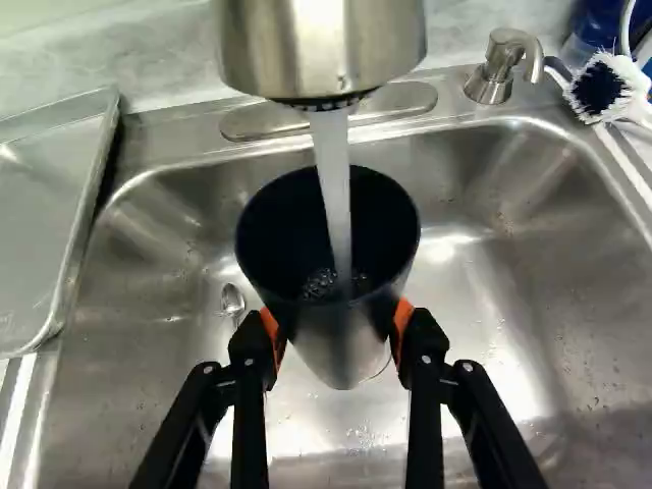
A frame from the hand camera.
Of the spot at (338, 195) and the spot at (338, 462), nearest the camera position is the spot at (338, 195).
The nearer to the camera, of the spot at (545, 324) and the spot at (252, 370), is the spot at (252, 370).
Of the spot at (189, 420) and the spot at (110, 43), the one in front from the camera's view is the spot at (189, 420).
Measured from the camera, the spot at (410, 454) is 8.5 centimetres away.
The spot at (110, 43) and the spot at (189, 420) sit about 40.2 centimetres from each other.
